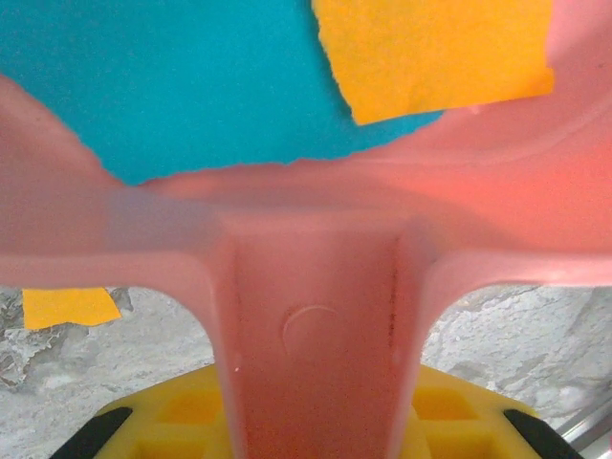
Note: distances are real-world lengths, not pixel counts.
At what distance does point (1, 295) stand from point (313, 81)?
0.238 meters

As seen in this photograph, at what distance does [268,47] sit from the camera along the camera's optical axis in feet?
0.210

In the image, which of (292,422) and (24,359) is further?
(24,359)

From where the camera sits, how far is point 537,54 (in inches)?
2.56

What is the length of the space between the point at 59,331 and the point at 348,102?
0.762 ft

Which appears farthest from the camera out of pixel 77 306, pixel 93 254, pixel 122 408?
pixel 77 306

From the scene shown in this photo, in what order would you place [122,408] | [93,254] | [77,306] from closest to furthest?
[93,254], [122,408], [77,306]

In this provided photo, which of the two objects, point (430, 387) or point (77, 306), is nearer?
point (430, 387)

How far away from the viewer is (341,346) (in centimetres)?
5.9

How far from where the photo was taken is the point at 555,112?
2.62 inches

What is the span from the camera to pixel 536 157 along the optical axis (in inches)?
2.59

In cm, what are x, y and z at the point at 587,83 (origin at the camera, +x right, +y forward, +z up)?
(4.8, 6.4, 2.5)

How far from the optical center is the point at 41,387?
227 millimetres

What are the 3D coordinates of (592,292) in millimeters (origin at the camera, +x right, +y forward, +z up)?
(172, 226, -38)

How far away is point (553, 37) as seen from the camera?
64 millimetres

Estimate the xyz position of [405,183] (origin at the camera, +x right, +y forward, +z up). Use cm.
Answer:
(1.6, 6.3, 0.8)

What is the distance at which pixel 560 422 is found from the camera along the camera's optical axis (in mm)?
247

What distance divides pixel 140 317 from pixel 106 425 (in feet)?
0.563

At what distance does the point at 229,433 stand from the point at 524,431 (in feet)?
0.157

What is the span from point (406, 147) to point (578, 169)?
0.092 ft

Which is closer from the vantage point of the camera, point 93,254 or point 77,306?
point 93,254

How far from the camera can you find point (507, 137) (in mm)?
68
